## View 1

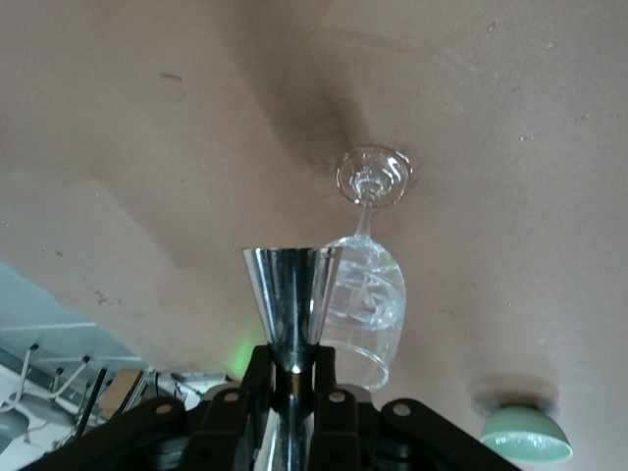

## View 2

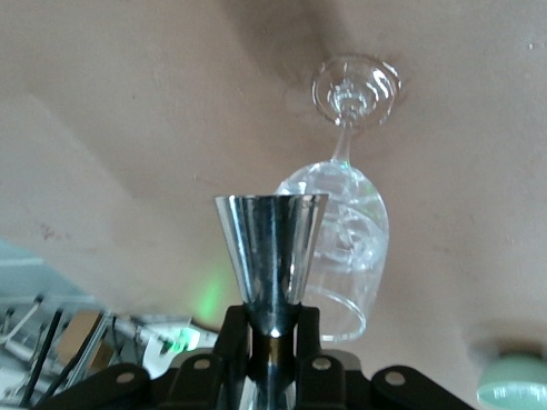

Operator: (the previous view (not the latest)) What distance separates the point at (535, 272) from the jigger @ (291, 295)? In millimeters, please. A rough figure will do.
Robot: Around 364 mm, point to point.
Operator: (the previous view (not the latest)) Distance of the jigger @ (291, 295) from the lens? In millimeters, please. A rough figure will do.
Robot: 140 mm.
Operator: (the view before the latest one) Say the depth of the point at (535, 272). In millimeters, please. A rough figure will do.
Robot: 408 mm or so.
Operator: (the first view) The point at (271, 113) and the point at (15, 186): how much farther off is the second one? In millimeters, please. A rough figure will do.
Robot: It's 144 mm deeper.
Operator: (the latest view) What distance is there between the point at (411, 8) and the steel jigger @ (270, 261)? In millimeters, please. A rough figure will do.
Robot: roughly 224 mm
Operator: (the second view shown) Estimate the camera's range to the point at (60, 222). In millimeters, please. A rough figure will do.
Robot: Around 637 mm.
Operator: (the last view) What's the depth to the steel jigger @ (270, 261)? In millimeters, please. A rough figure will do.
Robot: The depth is 142 mm.
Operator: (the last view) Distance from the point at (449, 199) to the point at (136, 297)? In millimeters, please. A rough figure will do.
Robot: roughly 602 mm
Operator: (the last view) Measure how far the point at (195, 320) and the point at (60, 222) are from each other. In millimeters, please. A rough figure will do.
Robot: It comes to 317 mm.
